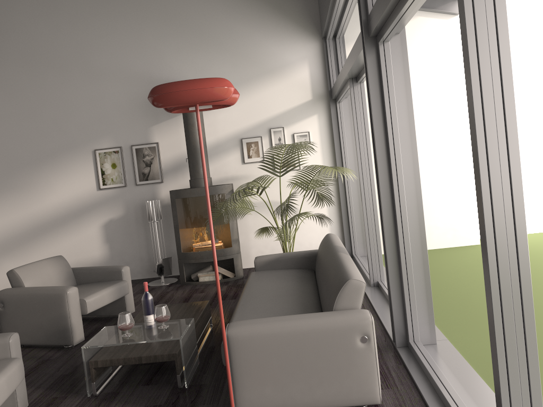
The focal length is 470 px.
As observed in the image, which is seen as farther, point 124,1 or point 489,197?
point 124,1

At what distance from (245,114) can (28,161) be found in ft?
10.5

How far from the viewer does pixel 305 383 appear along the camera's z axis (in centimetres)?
260

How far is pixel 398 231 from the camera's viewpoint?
326 cm

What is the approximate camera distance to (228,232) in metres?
6.31

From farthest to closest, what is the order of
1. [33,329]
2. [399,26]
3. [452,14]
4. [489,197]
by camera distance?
[452,14]
[33,329]
[399,26]
[489,197]

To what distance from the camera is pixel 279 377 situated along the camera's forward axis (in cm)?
260

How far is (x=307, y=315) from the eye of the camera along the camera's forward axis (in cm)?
267

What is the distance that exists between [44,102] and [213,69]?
2.49m

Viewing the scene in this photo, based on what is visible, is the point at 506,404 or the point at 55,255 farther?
the point at 55,255

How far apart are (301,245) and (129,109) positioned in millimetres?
3113

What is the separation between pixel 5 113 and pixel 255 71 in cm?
366

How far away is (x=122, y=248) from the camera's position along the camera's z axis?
678 centimetres

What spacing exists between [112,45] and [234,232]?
3196 millimetres

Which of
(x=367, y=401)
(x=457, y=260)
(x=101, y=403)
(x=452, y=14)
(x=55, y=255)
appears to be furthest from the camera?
(x=55, y=255)

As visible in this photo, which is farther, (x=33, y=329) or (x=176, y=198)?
(x=176, y=198)

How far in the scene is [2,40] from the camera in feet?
22.0

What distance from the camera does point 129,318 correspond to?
3248 mm

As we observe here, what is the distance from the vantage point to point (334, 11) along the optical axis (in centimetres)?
518

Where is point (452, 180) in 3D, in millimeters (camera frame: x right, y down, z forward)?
(2507, -68, 6506)

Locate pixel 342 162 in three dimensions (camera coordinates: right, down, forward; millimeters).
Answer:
(978, -307, 6442)

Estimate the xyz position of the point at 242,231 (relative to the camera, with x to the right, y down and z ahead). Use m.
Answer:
(-0.42, 0.65, 6.68)

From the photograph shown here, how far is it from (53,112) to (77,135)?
47cm
